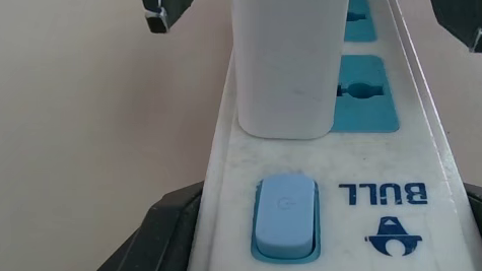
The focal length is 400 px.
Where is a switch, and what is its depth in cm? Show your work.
Position in the image: (285, 215)
Edges: (254, 218), (317, 218)
Apparent size = 317 - 254 = 63 px
Physical size ≈ 1.2 cm
Distance = focal length · physical size / apparent size = 400 · 1.2 / 63 = 7.6 cm
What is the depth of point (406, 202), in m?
0.084
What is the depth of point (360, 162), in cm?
9.2
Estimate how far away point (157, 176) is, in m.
0.126
